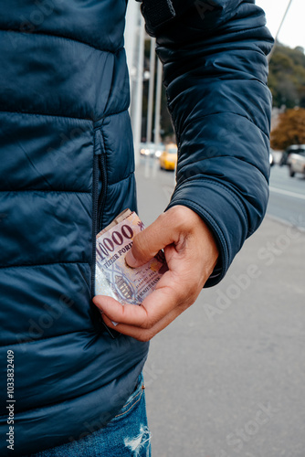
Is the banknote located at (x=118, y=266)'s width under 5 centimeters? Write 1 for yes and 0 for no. 0
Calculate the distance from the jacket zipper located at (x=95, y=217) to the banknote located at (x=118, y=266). approx. 5.5 centimeters
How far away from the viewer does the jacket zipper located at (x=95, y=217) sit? approx. 64.2 centimeters
